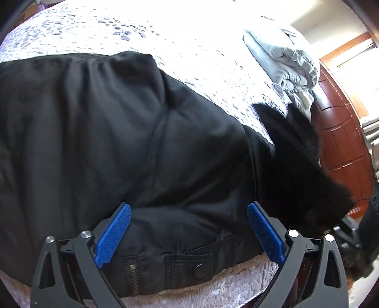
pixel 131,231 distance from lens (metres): 0.103
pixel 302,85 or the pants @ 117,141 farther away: pixel 302,85
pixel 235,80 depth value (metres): 0.412
